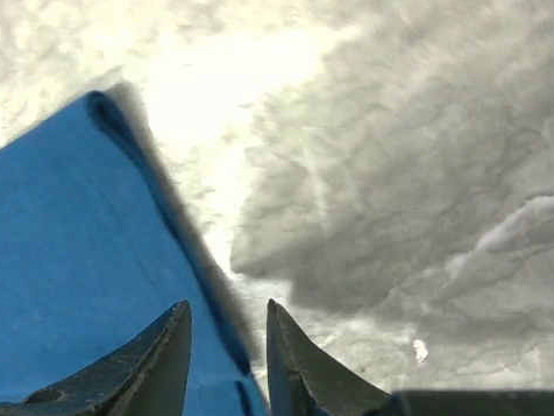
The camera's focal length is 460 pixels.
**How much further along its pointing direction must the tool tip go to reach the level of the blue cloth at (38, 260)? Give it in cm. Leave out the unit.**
4.1

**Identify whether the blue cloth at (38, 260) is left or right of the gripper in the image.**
left

